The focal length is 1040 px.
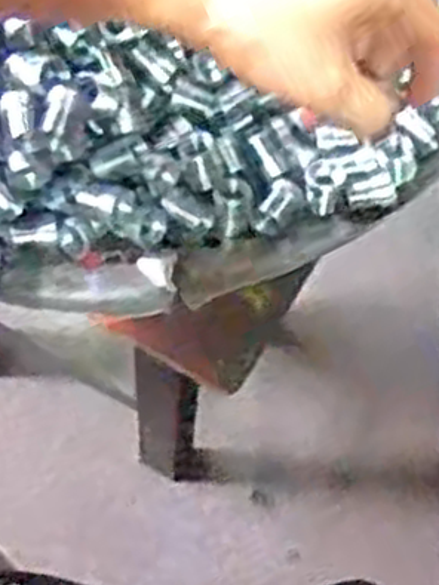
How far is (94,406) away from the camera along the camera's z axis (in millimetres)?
1037

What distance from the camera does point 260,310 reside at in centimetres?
104.1

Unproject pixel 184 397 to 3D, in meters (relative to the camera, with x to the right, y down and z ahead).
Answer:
(-0.034, 0.100, 0.999)

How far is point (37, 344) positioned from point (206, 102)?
0.511m

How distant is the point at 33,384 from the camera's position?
105.1 centimetres

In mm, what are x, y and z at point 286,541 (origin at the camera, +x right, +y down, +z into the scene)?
(63, 236, 1008)

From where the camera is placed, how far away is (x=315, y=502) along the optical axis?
1.048 metres

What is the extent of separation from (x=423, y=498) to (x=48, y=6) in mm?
782

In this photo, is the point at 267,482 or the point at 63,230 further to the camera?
the point at 267,482

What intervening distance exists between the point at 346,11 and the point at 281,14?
0.026m

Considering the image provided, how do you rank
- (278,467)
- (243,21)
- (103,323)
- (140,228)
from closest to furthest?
(243,21) < (140,228) < (103,323) < (278,467)

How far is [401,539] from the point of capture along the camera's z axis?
1019 mm

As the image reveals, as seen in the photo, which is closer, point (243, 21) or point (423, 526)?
point (243, 21)

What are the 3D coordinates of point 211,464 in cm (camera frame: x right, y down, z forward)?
(-0.9, 17.4, 106.7)

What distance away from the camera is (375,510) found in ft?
3.426

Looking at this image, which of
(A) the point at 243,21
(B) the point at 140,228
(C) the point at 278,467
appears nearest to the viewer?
(A) the point at 243,21

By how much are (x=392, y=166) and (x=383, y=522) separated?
58.7 cm

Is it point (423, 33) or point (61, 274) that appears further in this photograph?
point (61, 274)

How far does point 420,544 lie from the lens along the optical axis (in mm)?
1009

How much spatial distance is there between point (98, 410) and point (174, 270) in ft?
1.870

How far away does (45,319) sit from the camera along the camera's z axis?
969 millimetres

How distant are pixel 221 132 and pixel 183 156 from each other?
34mm

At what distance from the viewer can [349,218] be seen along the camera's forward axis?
52.8 centimetres
